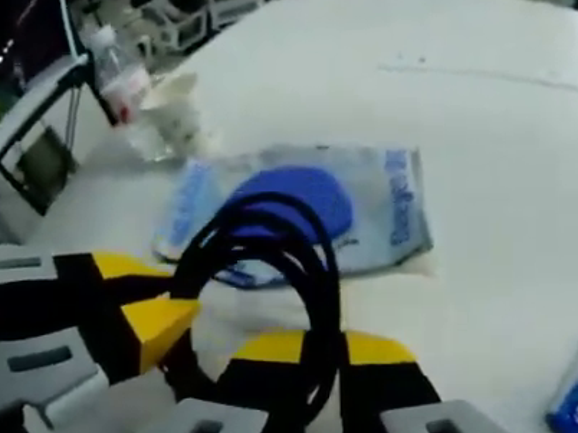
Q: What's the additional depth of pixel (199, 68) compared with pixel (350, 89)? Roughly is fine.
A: Just about 20 cm.
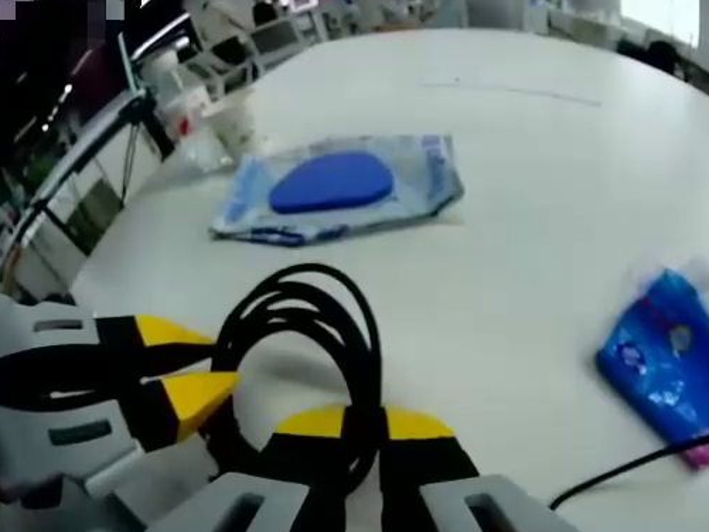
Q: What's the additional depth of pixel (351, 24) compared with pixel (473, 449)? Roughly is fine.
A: Just about 341 cm.
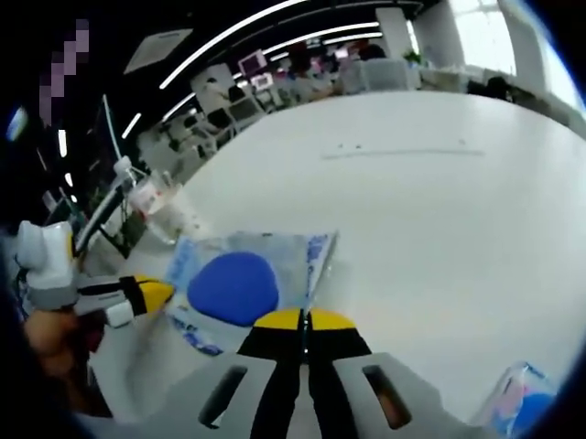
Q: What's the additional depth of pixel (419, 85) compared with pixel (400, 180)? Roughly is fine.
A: Just about 251 cm.
